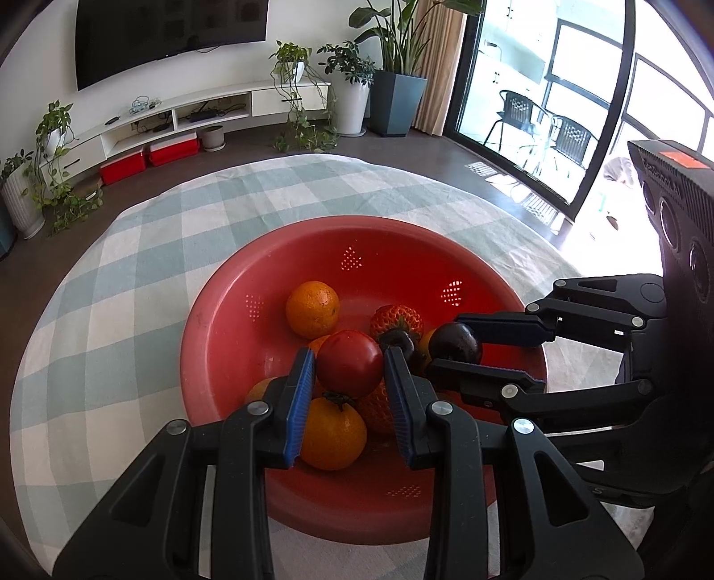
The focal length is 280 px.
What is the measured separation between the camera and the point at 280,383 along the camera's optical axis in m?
0.093

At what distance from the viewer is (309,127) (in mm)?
1904

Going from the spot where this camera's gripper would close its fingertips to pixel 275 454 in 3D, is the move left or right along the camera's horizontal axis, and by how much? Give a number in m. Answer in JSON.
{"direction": "left", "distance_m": 0.020}

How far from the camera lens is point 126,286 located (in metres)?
0.208

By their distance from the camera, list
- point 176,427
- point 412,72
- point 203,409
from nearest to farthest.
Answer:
point 176,427 → point 203,409 → point 412,72

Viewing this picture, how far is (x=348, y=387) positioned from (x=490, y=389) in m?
0.065

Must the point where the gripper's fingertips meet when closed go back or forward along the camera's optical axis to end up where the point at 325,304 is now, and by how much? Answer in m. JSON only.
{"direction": "forward", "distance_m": 0.049}

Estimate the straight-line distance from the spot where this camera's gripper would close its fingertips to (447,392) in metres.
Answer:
0.060

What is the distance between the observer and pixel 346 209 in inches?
12.49

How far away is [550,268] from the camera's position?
0.958 ft

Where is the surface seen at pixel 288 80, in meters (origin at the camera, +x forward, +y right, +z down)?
(1.527, -0.424, -1.463)

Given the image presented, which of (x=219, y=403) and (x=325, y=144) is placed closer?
(x=219, y=403)

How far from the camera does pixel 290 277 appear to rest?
0.195 metres

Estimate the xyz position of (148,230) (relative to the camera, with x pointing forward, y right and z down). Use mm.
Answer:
(266, -244, -68)

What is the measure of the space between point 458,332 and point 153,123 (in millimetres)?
2368

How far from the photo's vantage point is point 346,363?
4.49 inches

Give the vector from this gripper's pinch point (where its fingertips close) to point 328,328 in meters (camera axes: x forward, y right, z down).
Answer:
(0.053, -0.013, -0.007)

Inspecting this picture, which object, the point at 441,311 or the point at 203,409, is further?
the point at 441,311

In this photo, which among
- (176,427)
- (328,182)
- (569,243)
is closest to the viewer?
(176,427)

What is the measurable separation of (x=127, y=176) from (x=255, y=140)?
1031 mm

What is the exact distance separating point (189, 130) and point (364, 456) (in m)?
2.165

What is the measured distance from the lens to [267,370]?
0.170 metres

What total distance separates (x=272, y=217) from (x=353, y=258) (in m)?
0.135

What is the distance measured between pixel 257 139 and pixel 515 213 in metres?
1.910

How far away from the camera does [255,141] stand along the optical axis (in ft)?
5.911

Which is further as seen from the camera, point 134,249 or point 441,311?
point 134,249

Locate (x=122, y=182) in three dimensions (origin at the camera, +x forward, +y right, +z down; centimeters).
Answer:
(136.2, -161.2, -74.2)
